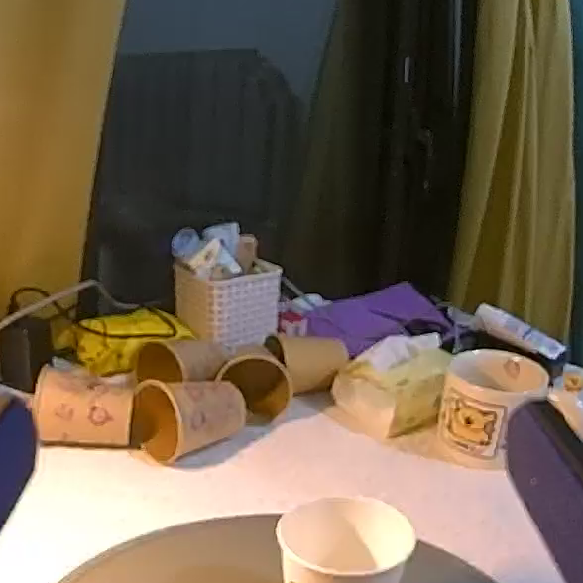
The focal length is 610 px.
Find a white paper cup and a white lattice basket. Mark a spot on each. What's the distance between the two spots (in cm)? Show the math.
White paper cup: at (344, 549), depth ≈ 32.3 cm
White lattice basket: at (233, 311), depth ≈ 67.9 cm
Gap in the image plane ≈ 13.1 cm
Depth gap = 67.9 − 32.3 = 35.6 cm
Straight-line distance = √(gap in the image plane² + depth gap²) = √(13.1² + 35.6²) = 37.9 cm
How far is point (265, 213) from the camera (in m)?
1.215
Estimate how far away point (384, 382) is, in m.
0.563
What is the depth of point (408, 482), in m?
0.480
